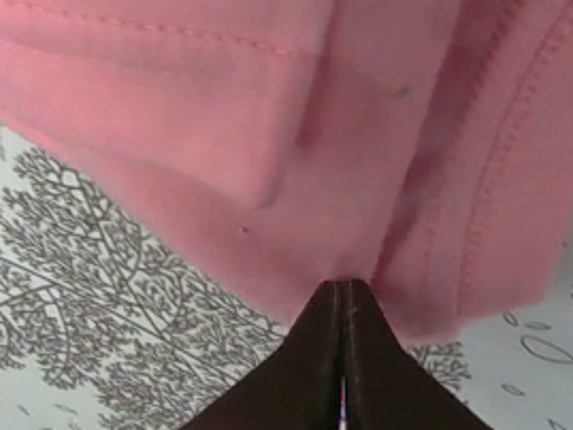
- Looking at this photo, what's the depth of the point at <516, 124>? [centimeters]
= 12.1
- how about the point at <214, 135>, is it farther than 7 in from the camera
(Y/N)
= N.
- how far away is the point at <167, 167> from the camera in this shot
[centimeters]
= 13.2
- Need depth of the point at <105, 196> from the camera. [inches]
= 6.6
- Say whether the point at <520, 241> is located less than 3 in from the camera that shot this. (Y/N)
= N.
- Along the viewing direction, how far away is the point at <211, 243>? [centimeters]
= 14.6
